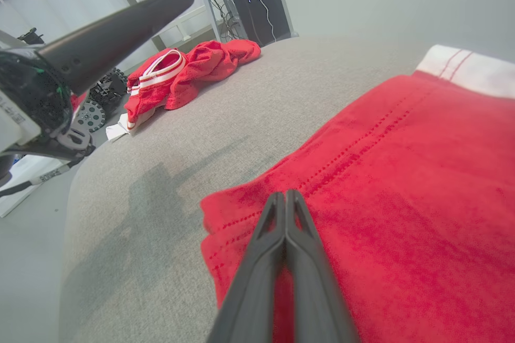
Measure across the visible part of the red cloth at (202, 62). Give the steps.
Physical size ≈ 21.9 cm
Opposite edges: (128, 100), (248, 40)
Size in the image = √((248 − 128)² + (100 − 40)²) = 134 px
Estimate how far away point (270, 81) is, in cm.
33.4
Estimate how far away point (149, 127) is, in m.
0.38
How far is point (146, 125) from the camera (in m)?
0.39
